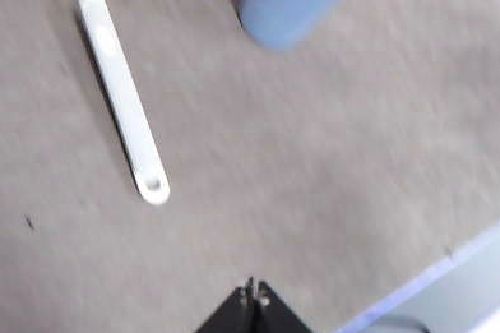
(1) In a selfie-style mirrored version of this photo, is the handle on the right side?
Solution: Yes.
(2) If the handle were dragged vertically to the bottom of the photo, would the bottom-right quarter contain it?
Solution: No.
